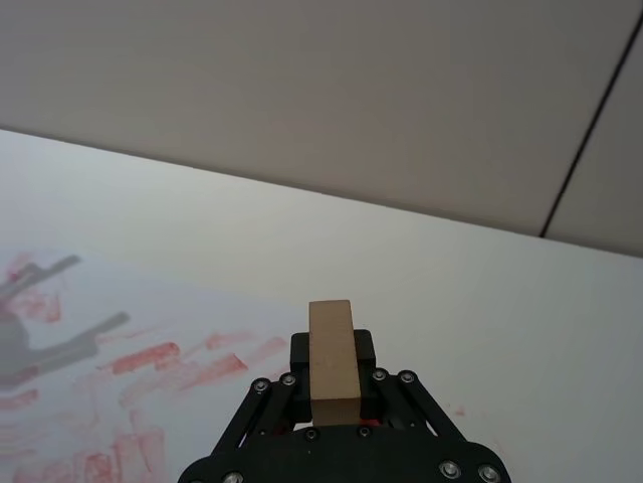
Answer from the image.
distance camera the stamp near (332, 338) 6.1 in
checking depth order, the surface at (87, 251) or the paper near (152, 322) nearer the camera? the paper near (152, 322)
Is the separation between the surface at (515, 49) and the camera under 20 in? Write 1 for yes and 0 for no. 1
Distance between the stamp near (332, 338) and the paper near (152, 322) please 7.6 in
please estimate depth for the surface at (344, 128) 15.2 in
